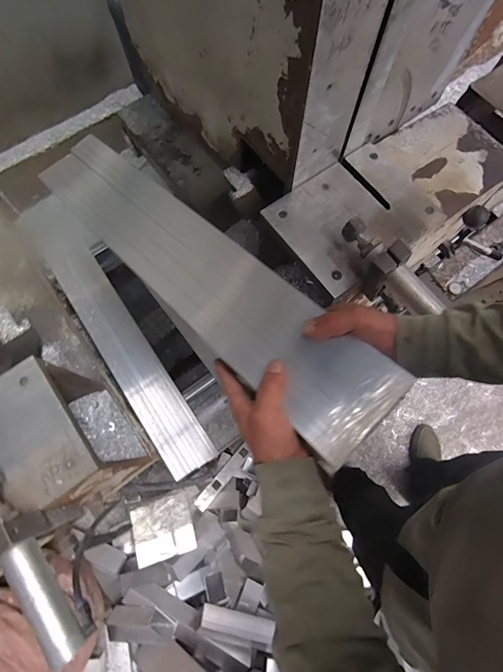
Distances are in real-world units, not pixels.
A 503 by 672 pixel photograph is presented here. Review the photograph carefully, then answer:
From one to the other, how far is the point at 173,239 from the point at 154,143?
0.534m

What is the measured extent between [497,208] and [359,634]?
1.220m

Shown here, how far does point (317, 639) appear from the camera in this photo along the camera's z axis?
299mm

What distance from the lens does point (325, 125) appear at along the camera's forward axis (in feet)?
1.563

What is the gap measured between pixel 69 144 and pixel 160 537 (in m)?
1.451

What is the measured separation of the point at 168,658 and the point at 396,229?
1044mm

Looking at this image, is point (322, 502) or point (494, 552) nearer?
point (494, 552)

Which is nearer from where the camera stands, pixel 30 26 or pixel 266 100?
pixel 266 100

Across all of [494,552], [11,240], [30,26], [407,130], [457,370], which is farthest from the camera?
[30,26]

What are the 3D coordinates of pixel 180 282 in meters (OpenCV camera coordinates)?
(-0.097, -0.074, 0.490)

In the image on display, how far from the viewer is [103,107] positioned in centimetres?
140.1

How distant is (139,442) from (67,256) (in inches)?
19.75

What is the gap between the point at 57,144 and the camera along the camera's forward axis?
139.3cm

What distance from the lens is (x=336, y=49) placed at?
1.247 feet

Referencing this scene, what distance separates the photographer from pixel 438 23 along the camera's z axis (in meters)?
0.453

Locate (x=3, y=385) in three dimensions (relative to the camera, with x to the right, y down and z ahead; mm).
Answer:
(-328, 66, 471)

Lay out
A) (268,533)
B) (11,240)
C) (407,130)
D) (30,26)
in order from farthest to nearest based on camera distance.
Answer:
(30,26) > (11,240) > (407,130) > (268,533)

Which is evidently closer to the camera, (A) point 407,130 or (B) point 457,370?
(B) point 457,370

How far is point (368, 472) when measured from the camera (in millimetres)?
1291

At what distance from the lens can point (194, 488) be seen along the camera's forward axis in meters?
1.072

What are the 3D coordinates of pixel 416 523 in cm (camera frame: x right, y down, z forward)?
(24.0, 27.3, 51.9)

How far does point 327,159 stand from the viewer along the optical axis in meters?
0.559

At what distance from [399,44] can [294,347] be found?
39.2cm
